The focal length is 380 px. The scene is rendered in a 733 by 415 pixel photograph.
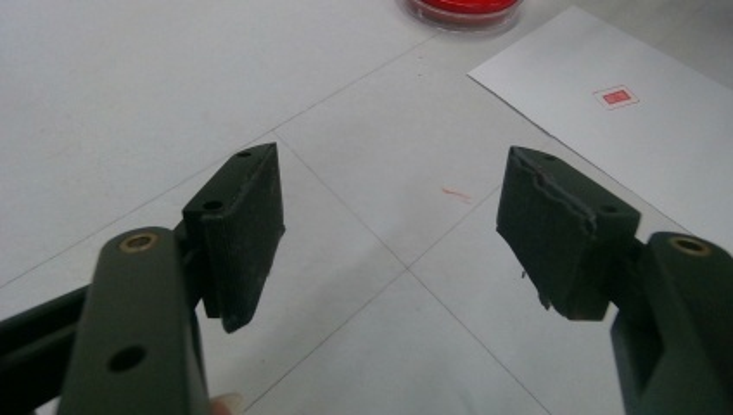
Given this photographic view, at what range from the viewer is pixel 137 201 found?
0.510 ft

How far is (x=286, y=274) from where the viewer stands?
143 mm

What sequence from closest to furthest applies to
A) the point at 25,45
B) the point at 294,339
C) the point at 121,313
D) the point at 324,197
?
the point at 121,313, the point at 294,339, the point at 324,197, the point at 25,45

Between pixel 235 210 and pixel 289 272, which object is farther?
pixel 289 272

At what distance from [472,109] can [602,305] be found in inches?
5.38

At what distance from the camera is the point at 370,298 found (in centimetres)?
14.0

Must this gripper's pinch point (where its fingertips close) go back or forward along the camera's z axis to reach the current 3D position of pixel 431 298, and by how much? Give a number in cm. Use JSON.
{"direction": "forward", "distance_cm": 3.3}

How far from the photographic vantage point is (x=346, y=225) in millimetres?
154

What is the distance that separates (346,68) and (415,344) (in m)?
0.145

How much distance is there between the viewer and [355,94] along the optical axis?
19.3 centimetres

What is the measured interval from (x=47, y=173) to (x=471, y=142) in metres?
0.189

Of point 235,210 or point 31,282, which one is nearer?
point 235,210

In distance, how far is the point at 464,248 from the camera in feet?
0.497

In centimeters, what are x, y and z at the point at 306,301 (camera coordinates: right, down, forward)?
(-2.2, 3.4, 13.8)

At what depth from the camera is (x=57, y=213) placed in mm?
151

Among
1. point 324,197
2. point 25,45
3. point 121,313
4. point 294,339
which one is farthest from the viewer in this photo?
point 25,45

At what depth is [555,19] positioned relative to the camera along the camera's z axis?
0.233 metres

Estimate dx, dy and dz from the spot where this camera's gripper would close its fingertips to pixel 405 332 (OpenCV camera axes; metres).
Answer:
(0.009, 0.049, 0.026)

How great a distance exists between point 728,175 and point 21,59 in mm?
356

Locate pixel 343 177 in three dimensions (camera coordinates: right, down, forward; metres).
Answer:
(-0.010, -0.014, 0.167)

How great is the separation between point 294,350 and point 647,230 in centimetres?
15.2

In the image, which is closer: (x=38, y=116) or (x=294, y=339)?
(x=294, y=339)

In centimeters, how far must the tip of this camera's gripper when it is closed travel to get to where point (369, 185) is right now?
5.7

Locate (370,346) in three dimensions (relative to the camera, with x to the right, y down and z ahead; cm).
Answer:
(0.1, 4.8, 13.1)

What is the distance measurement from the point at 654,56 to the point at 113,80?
0.301 m

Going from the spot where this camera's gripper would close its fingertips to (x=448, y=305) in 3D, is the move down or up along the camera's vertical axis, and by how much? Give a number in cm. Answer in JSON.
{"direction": "down", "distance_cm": 4.1}

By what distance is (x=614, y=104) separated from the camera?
0.646 feet
